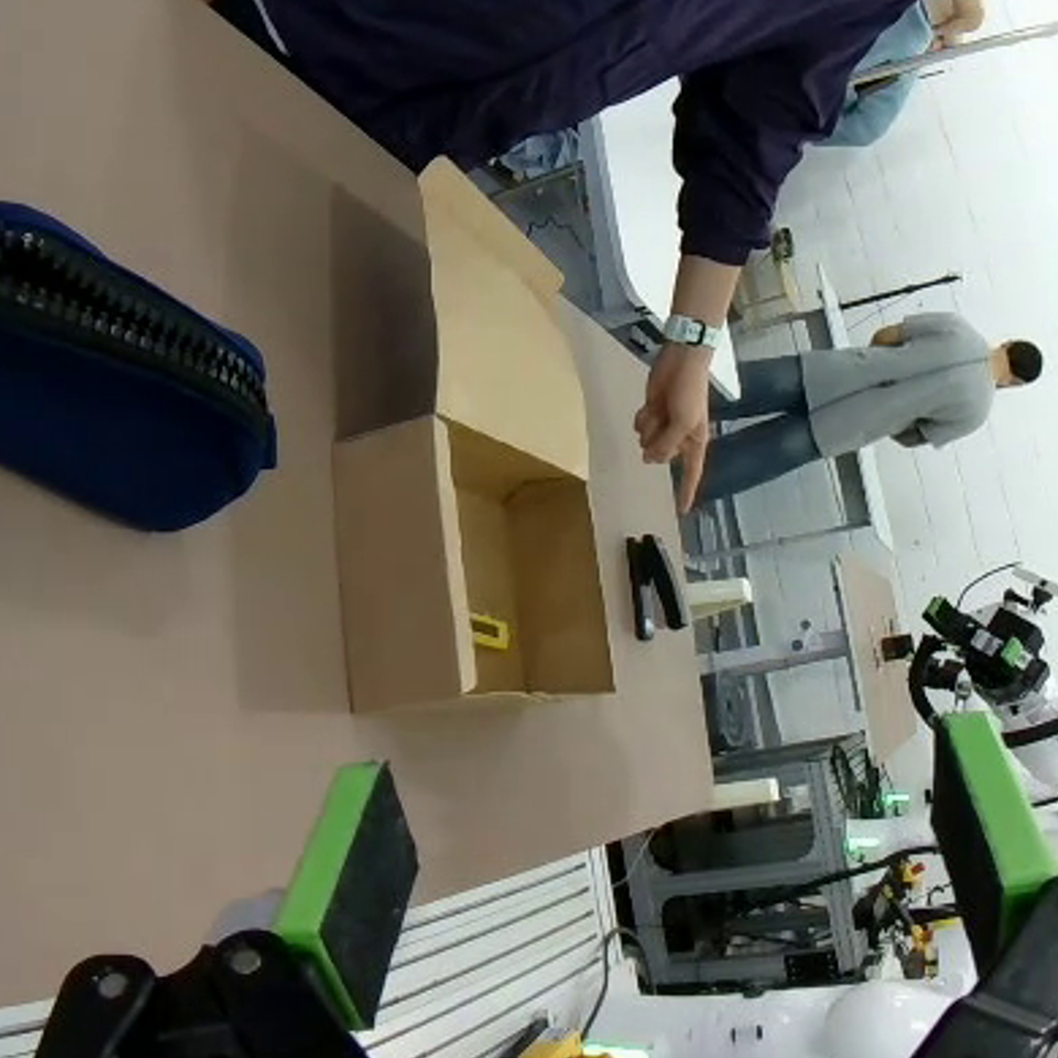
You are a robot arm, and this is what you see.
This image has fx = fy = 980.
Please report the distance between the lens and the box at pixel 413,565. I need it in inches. ~23.7 inches
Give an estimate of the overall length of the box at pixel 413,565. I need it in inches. ~16.0 inches
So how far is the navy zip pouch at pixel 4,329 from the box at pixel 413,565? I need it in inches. ~12.4 inches
